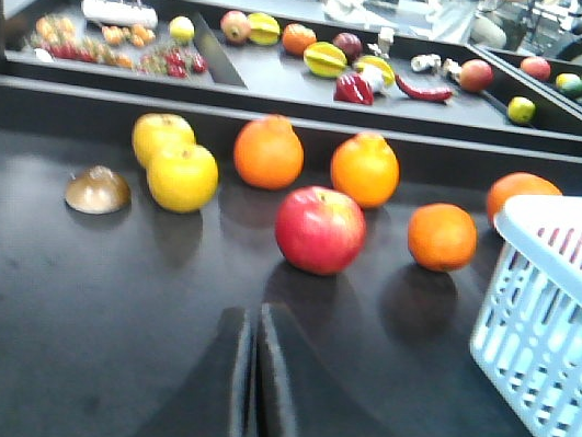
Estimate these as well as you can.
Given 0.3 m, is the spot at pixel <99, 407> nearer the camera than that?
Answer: No
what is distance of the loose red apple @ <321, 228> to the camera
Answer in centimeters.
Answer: Its depth is about 55.1 cm.
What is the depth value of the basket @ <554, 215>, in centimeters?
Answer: Approximately 49.3 cm.
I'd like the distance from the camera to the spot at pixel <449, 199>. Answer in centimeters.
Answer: It's about 84.6 cm away.
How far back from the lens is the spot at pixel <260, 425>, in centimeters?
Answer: Approximately 9.7 cm.
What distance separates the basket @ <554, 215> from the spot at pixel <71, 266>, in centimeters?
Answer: I get 44.3 cm.
